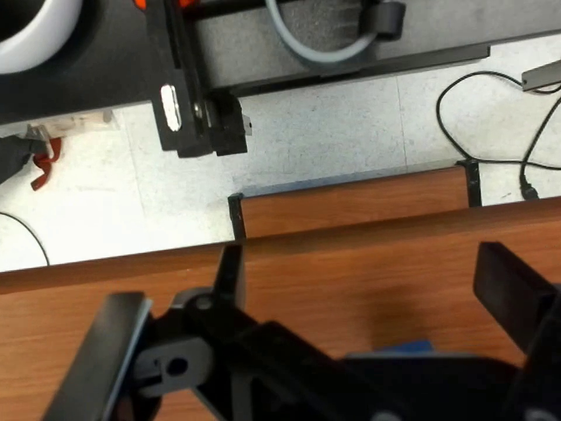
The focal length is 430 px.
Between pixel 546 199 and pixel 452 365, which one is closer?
pixel 452 365

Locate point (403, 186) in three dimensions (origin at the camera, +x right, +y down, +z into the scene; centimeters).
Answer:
(24.5, -4.7, 84.8)

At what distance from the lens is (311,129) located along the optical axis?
961 millimetres

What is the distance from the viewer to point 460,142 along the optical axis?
937 millimetres

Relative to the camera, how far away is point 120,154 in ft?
3.333

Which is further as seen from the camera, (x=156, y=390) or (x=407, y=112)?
(x=407, y=112)

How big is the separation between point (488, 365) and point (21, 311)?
23.5cm

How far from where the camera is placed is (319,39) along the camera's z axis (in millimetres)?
191

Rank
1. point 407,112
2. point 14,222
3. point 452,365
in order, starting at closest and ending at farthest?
point 452,365 < point 407,112 < point 14,222

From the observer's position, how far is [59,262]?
3.562 feet

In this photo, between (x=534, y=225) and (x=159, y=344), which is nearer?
(x=159, y=344)

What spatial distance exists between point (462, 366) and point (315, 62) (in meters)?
0.145

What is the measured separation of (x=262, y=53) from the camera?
0.681ft

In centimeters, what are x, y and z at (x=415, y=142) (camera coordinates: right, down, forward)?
(29.9, -15.1, 94.4)

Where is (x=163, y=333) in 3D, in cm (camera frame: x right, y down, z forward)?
(-3.0, 3.2, 11.1)

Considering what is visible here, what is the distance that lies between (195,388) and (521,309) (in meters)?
0.099

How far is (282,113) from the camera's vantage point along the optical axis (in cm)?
96.2

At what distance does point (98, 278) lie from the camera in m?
0.230

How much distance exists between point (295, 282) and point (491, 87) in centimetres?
88.0

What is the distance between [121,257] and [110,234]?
0.879m

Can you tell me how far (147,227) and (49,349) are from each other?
0.825 metres

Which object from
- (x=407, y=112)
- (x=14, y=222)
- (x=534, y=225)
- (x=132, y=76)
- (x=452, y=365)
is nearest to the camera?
(x=452, y=365)

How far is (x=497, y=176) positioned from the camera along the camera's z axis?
94.2 cm
